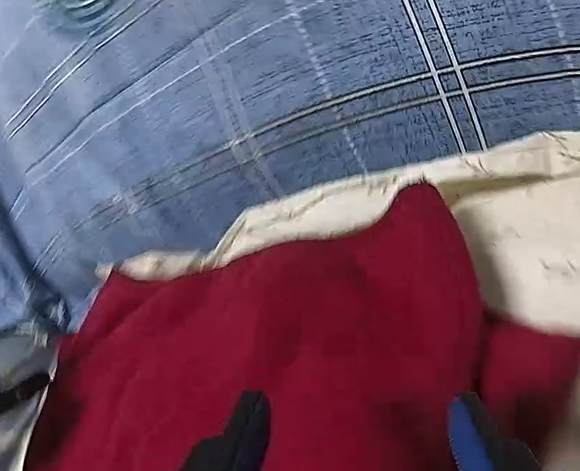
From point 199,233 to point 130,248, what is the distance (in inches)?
3.72

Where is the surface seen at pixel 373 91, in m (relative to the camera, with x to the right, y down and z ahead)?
(0.053, -0.096, 0.277)

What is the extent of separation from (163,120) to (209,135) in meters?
0.049

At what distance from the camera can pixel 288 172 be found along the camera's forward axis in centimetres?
33.0

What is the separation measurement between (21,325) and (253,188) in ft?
1.392

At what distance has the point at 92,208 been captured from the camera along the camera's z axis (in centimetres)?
43.7

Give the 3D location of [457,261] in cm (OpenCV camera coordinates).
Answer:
(7.7, 1.1, 19.2)

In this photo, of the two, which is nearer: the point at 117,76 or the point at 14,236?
the point at 117,76

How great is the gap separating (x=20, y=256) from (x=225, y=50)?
1.386ft

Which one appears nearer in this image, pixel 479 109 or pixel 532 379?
pixel 532 379

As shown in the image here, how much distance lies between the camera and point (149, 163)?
38.2cm

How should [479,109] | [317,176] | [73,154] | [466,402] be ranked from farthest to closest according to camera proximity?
[73,154]
[317,176]
[479,109]
[466,402]

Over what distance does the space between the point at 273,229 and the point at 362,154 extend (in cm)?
8.7

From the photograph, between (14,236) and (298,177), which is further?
(14,236)

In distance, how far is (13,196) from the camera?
51.1cm

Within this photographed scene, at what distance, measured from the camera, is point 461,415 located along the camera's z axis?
9.6 cm

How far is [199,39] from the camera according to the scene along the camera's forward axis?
1.035 ft

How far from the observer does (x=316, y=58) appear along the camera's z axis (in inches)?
11.15

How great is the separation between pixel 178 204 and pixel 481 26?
282mm

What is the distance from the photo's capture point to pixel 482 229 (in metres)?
0.233

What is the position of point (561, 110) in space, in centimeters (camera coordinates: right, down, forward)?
(16.4, -8.3, 22.8)

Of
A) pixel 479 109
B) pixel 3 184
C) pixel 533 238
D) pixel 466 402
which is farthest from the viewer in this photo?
pixel 3 184

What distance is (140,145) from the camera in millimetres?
379
